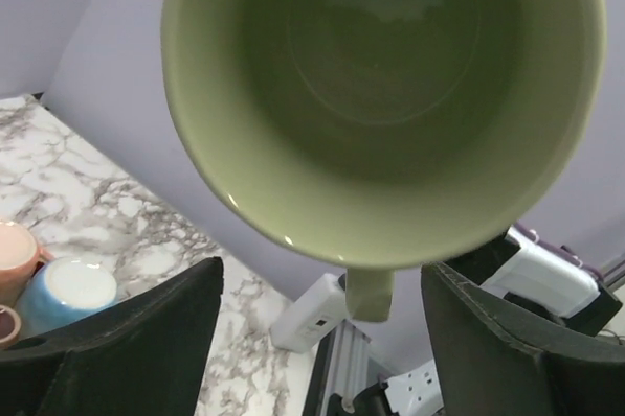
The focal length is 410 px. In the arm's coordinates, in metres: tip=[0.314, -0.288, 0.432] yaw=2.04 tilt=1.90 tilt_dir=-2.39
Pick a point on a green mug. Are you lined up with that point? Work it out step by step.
Green mug: at (380, 111)
Where the gripper would land if it went straight down: (320, 267)
Offset right in the picture ≈ -0.015 m (as if seen from straight overhead; perspective puts the point's pixel right of the landing spot)
Offset up in the picture ≈ 0.031 m
Picture right, in the arm's axes = (cos(yaw), sin(yaw)) = (cos(2.04), sin(2.04)) = (-0.452, 0.892)
Picture up, in the arm's axes = (-sin(yaw), cos(yaw)) = (-0.892, -0.452)
Move = offset right × picture right + offset up × picture up = -0.015 × (-0.452, 0.892) + 0.031 × (-0.892, -0.452) = (-0.021, -0.027) m
Target = tip + move = (0.314, -0.288) + (-0.021, -0.027) = (0.293, -0.315) m
Length of the move = √((-0.021)² + (-0.027)²) = 0.034 m
Lined up (within 0.02 m)? 0.034 ≥ 0.02, so no
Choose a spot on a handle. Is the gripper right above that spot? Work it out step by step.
Handle: at (369, 290)
Where the gripper would land if it went straight down: (320, 267)
Offset right in the picture ≈ 0.007 m
Offset up in the picture ≈ -0.025 m
Picture right, in the arm's axes = (cos(yaw), sin(yaw)) = (cos(2.04), sin(2.04)) = (-0.452, 0.892)
Picture up, in the arm's axes = (-sin(yaw), cos(yaw)) = (-0.892, -0.452)
Move = offset right × picture right + offset up × picture up = 0.007 × (-0.452, 0.892) + (-0.025) × (-0.892, -0.452) = (0.019, 0.018) m
Target = tip + move = (0.314, -0.288) + (0.019, 0.018) = (0.333, -0.270) m
Length of the move = √(0.019² + 0.018²) = 0.026 m
Lined up (within 0.02 m)? 0.026 ≥ 0.02, so no
